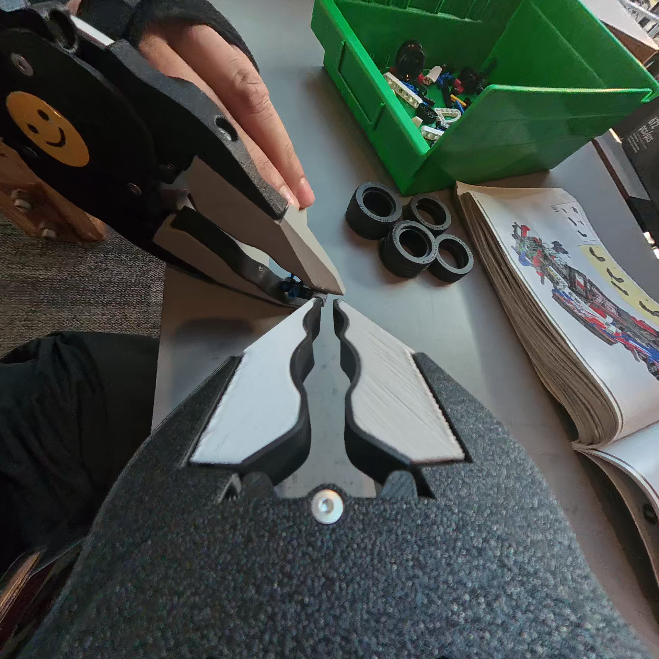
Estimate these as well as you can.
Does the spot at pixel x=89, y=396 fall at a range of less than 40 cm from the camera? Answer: Yes.
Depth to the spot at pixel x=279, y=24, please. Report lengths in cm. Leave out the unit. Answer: 31.0
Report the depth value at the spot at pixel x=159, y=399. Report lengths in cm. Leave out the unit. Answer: 15.4
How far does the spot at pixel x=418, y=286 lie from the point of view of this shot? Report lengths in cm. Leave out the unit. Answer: 23.7
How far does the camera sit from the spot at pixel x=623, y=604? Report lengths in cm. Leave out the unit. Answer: 18.8
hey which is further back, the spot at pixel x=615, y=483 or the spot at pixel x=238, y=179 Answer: spot at pixel x=615, y=483
